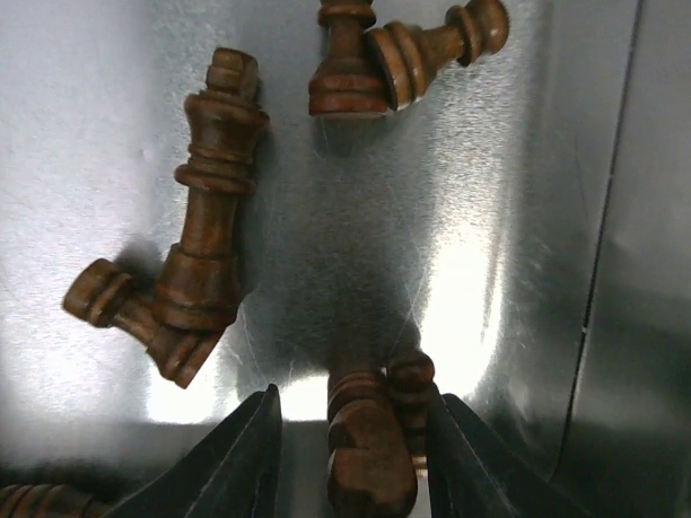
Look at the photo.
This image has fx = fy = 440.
(1) Which is farther away in this picture, the spot at pixel (661, 313) or the spot at pixel (199, 433)?
Solution: spot at pixel (199, 433)
(2) Depth of the spot at pixel (391, 502) from the viewer in millimetres? Roughly is fine. Just the number.
Solution: 82
(3) What is the true 3D distance from the spot at pixel (51, 60) to the spot at pixel (391, 502) in millimetres? Roughly is fine. Just the number.
Solution: 112
(4) Find the distance between the spot at pixel (313, 64) and the camera. Answer in millimetres. Roughly is fine. Just the number.
Solution: 94
(5) what's the real distance the spot at pixel (613, 463) to the spot at pixel (313, 64)
Answer in millimetres. Roughly is fine. Just the number.
Solution: 112
(6) Guess how far the spot at pixel (543, 164) is from the lens. Answer in millimetres. Roughly is fine. Just the number.
Solution: 101
(7) please estimate depth for the spot at pixel (613, 463)
Answer in millimetres. Roughly is fine. Just the number.
Solution: 100
